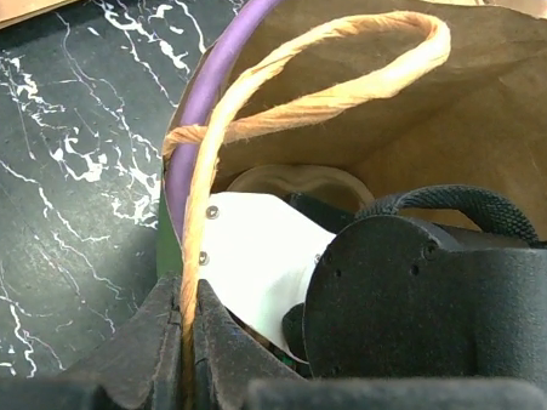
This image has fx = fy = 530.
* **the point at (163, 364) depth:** 8 cm
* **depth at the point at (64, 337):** 36 cm
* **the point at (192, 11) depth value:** 45 cm
